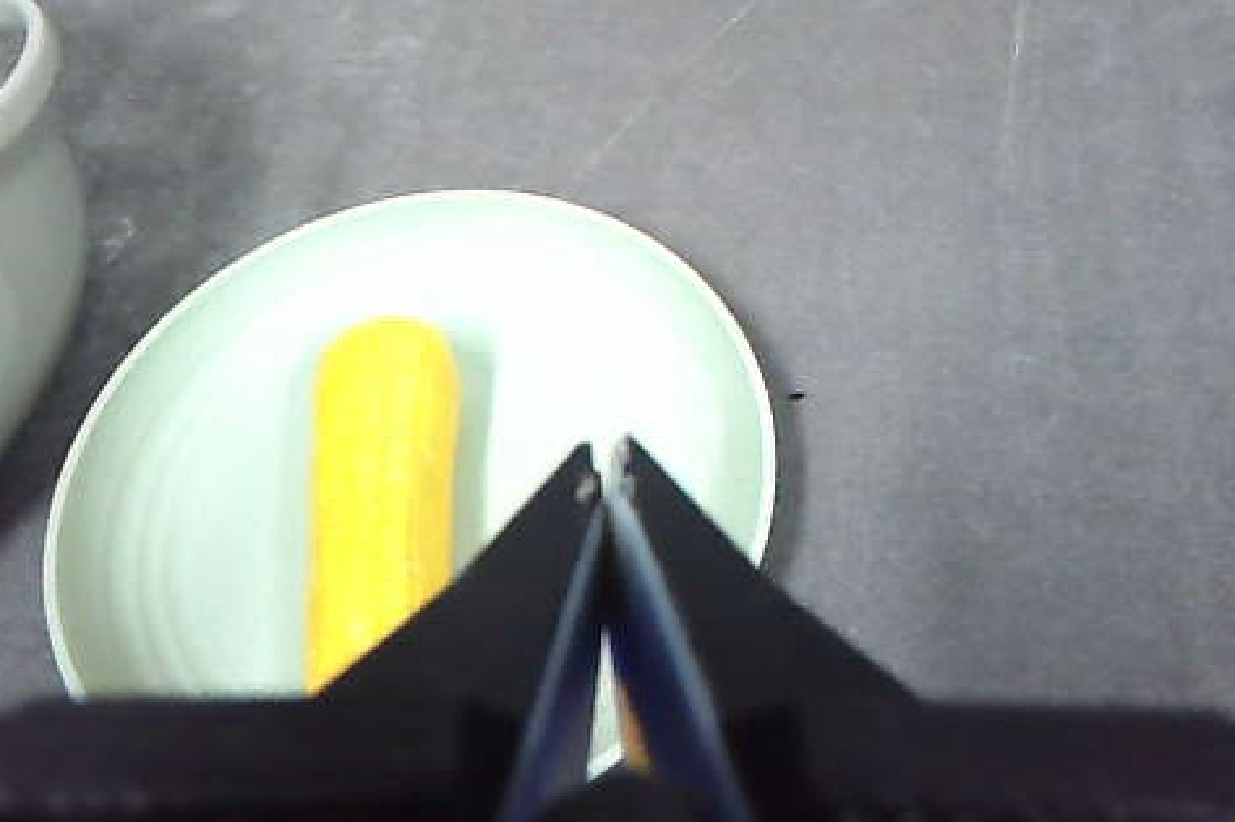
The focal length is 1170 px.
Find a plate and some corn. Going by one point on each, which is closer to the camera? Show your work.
Plate: pixel (194, 507), depth ≈ 34.7 cm
Corn: pixel (387, 497), depth ≈ 30.3 cm
Compare the depths: 30.3 < 34.7
Closer to the camera: corn
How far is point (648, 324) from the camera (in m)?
0.366
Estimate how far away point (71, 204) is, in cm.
37.1
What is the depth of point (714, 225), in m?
0.406
